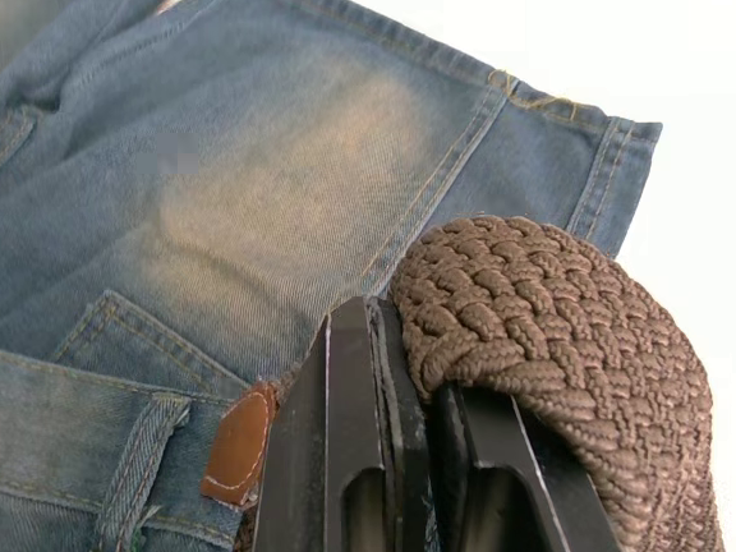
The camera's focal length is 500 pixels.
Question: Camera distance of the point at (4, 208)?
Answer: About 23.7 centimeters

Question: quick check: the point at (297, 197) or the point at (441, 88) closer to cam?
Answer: The point at (297, 197)

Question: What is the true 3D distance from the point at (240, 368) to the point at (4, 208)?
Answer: About 14.6 centimeters

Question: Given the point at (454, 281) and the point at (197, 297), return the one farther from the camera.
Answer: The point at (197, 297)

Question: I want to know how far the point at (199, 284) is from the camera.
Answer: About 22.6 centimeters

